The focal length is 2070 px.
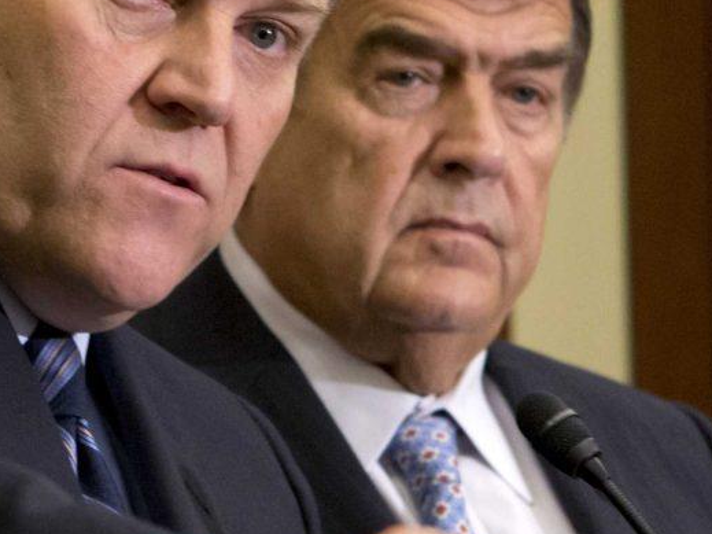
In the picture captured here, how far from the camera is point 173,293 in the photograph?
9.79ft

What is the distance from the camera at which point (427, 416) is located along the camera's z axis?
2.95 metres

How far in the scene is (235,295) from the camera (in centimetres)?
295

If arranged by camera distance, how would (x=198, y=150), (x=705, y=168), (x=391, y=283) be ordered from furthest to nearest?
1. (x=705, y=168)
2. (x=391, y=283)
3. (x=198, y=150)

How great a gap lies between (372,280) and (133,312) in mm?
920

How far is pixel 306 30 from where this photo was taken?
2094 mm

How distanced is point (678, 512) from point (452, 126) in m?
0.68

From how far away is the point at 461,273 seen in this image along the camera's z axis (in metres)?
2.96

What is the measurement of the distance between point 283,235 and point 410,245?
0.18 meters

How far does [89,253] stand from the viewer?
6.33ft

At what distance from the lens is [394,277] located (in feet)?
9.58

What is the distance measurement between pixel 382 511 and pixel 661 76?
185 centimetres

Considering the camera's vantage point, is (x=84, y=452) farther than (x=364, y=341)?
No

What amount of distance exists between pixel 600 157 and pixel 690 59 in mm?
287

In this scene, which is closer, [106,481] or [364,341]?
[106,481]

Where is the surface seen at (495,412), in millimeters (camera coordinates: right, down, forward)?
(206, 214, 3090)

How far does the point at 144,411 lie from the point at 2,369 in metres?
0.31

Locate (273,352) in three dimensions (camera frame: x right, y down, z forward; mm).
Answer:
(-115, 119, 2912)

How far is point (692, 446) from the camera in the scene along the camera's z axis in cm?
331

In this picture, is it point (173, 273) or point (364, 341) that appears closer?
point (173, 273)

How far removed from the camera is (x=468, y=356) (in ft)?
9.83

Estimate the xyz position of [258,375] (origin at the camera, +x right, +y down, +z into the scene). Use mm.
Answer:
(-135, 150, 2876)

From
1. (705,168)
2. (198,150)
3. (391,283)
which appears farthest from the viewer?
(705,168)
